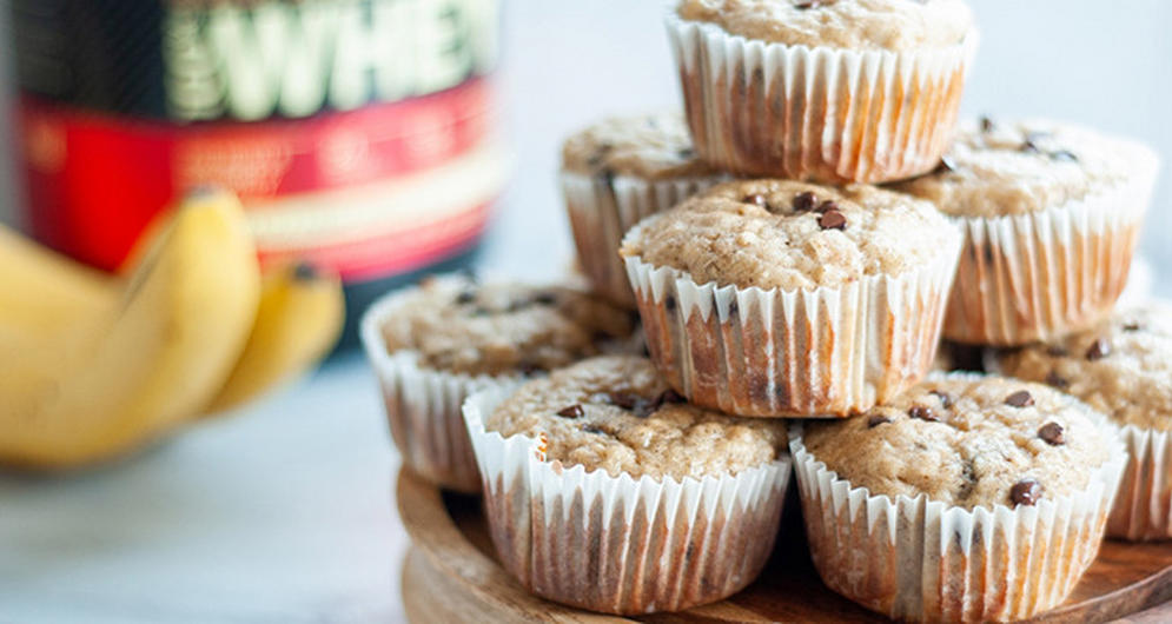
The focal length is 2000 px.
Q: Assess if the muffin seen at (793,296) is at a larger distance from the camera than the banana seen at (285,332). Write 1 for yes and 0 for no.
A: 0
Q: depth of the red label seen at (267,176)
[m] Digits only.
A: 0.616
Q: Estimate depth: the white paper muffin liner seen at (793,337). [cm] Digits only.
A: 40.8
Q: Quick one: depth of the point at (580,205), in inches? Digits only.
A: 18.7
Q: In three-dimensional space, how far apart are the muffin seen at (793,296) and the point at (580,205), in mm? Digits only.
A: 86
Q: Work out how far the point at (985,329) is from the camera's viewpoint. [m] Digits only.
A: 0.449
